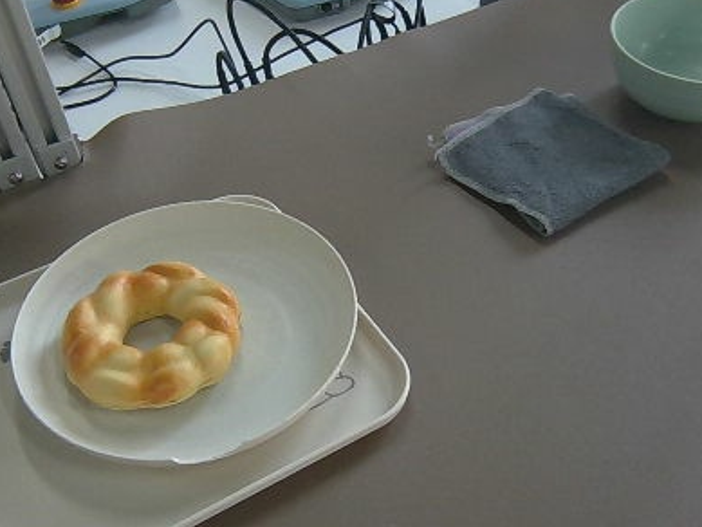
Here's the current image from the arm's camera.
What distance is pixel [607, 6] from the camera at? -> 30.7 inches
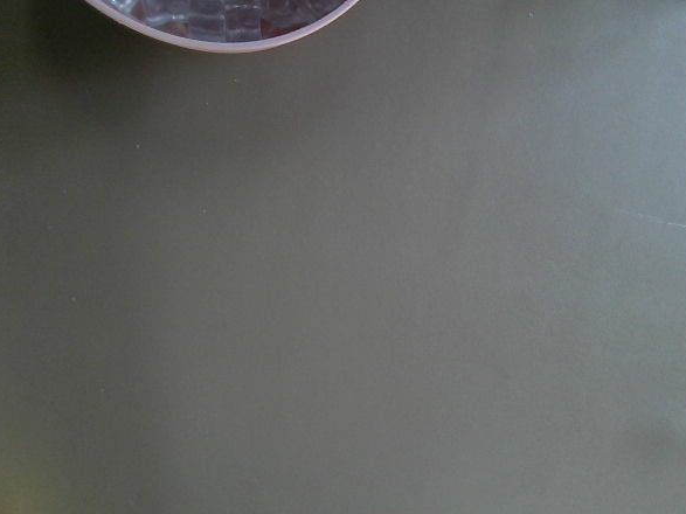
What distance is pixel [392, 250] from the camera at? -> 15.3 inches
